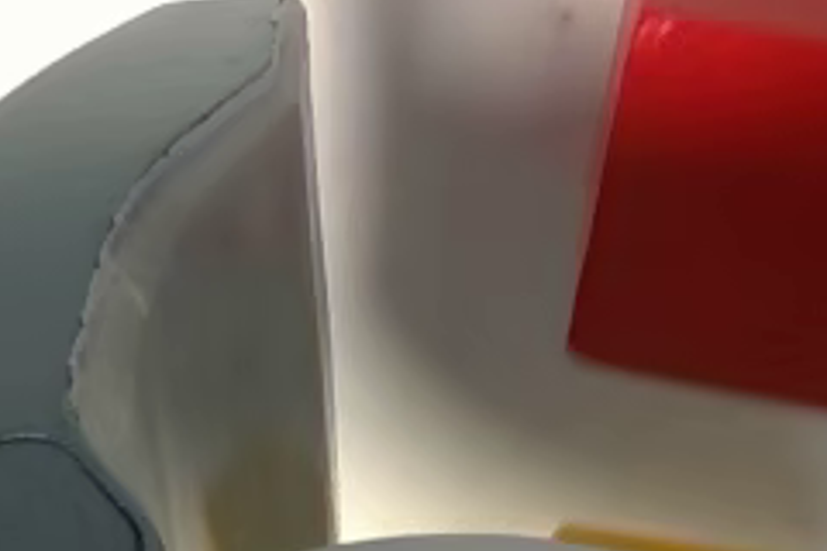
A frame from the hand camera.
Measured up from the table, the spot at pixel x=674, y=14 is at 3.9 centimeters.
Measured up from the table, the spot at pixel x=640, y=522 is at 0.0 centimeters.
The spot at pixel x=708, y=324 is 4.0 centimeters above the table.
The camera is 16.1 centimeters above the table.
